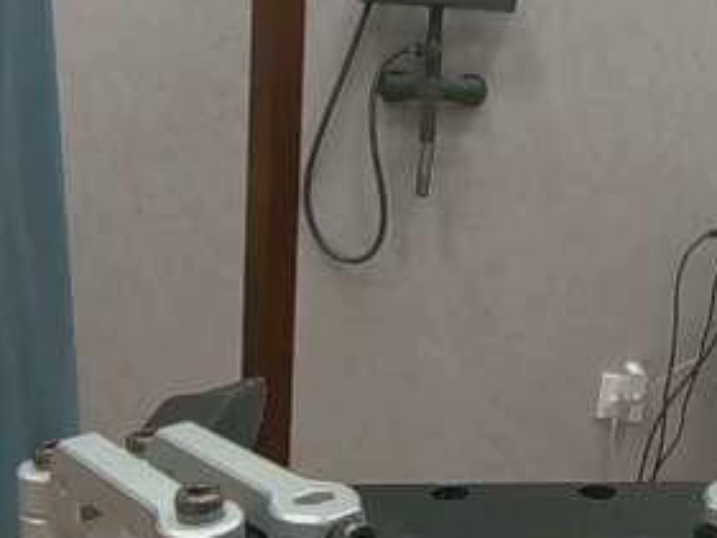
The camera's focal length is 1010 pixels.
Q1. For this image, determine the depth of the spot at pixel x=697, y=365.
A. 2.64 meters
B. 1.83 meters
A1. B. 1.83 meters

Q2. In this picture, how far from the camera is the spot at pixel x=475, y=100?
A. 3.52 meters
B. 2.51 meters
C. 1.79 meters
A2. C. 1.79 meters

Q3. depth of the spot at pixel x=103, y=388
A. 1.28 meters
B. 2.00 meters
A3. B. 2.00 meters

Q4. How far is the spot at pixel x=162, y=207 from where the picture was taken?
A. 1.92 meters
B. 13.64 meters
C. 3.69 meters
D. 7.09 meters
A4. A. 1.92 meters

